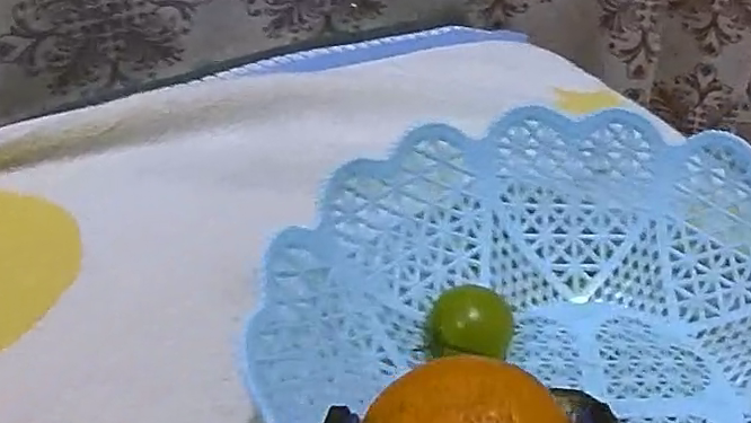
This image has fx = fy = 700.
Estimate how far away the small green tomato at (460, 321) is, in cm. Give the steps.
Physical span: about 2.9 cm
Edge pixels: (426, 321), (514, 322)
Span in the image = sqrt((514 - 426)^2 + (322 - 321)^2) = 88 px
Depth = focal length * physical span / span in the image = 700 * 2.9 / 88 = 23.1 cm
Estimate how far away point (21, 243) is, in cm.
27.5
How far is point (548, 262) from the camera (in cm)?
27.2
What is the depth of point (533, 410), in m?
0.111
